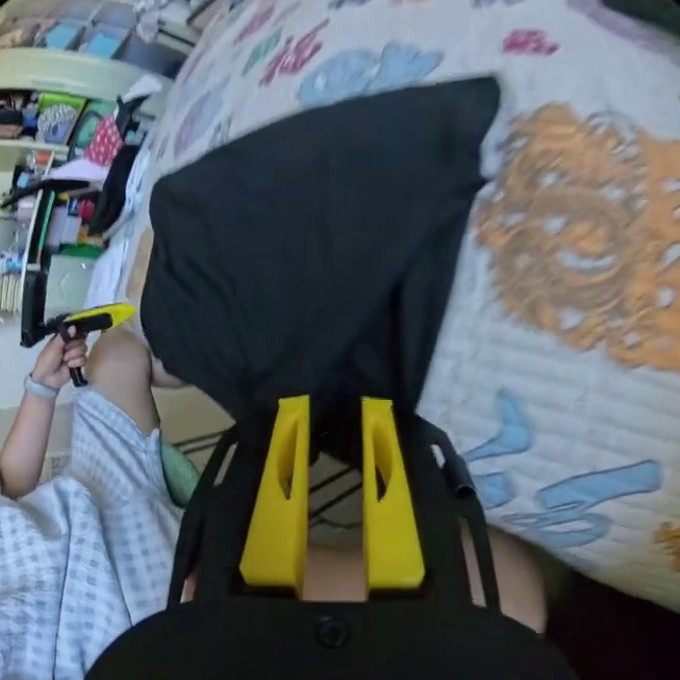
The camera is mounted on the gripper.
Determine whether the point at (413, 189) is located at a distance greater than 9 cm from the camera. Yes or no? Yes
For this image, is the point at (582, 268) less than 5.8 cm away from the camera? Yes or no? No
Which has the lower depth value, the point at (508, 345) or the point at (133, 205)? The point at (508, 345)
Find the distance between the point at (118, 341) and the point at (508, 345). 73 cm
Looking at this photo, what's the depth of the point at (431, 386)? 18 cm
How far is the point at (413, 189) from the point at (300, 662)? 23 cm
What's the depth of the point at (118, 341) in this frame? 56 cm
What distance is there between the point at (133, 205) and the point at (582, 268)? 92 cm
